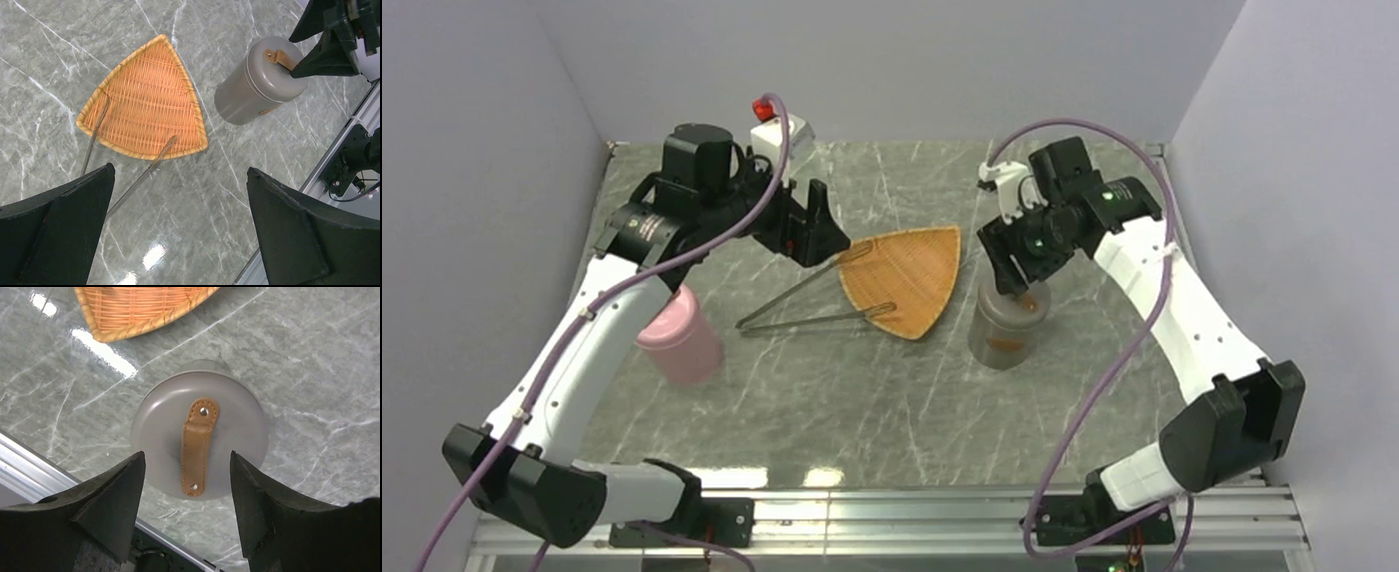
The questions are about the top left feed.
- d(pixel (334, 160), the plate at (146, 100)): 17.8 inches
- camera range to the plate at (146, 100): 17.9 inches
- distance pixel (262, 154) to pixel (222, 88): 6.7 inches
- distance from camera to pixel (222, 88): 18.2 inches
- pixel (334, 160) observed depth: 21.4 inches
